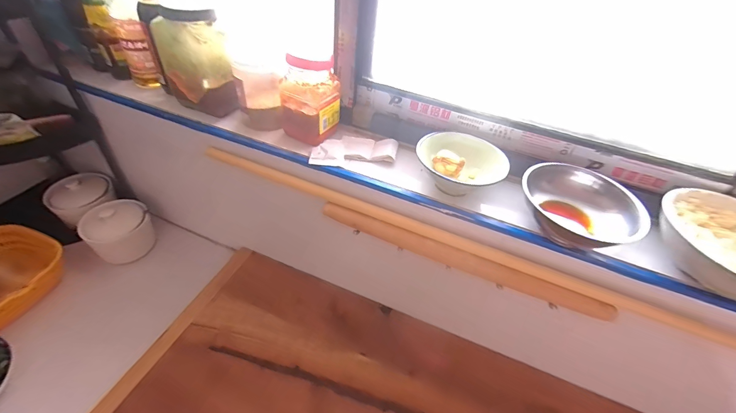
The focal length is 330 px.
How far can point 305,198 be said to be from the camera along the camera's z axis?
1029 millimetres

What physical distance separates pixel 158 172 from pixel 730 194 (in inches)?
43.87

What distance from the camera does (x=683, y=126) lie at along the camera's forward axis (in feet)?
1.612

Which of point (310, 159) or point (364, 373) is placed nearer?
point (310, 159)

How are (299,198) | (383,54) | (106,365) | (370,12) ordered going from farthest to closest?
(299,198) → (106,365) → (383,54) → (370,12)

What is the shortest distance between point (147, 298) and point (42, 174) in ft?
1.225

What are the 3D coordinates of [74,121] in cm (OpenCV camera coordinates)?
(-58.3, -16.8, 65.7)

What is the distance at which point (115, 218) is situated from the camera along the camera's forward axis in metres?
0.711

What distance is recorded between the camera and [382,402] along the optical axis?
565 millimetres

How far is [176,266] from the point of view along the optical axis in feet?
2.611

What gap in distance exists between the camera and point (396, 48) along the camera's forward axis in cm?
55.3

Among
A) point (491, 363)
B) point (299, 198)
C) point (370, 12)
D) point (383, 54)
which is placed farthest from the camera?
point (299, 198)

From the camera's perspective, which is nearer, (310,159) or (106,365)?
(310,159)

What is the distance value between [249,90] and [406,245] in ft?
1.159

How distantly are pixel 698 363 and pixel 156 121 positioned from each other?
4.071 ft

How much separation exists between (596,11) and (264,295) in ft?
2.493

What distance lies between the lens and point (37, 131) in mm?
613

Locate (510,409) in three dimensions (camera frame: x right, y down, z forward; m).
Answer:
(0.241, 0.344, 0.561)

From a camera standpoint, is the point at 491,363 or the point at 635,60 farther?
the point at 491,363

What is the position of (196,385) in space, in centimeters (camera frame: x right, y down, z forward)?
(-28.4, 29.7, 55.0)

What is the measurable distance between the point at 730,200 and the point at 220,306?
0.828 metres

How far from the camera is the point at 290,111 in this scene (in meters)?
0.529

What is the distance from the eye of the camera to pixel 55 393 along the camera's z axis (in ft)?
2.130
